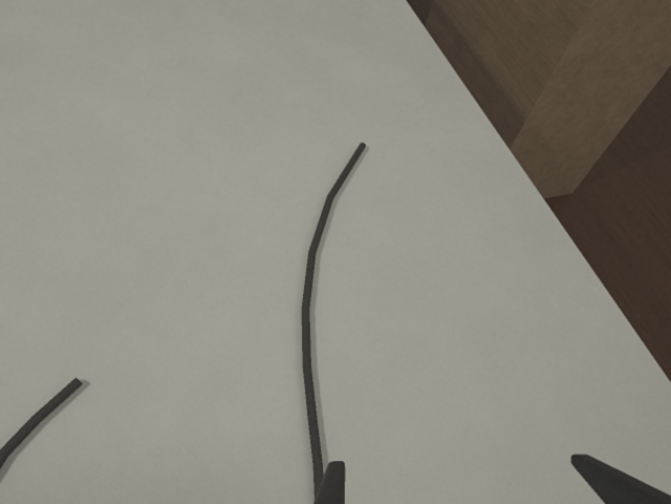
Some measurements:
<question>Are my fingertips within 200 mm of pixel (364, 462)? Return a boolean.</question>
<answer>true</answer>
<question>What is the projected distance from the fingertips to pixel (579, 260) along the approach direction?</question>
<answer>18 cm in the pointing direction.</answer>
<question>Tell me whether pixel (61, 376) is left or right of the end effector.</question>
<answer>Pretty sure it's left.</answer>
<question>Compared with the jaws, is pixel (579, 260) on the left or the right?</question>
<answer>Right.</answer>
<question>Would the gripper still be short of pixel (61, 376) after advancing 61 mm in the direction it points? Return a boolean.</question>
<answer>true</answer>
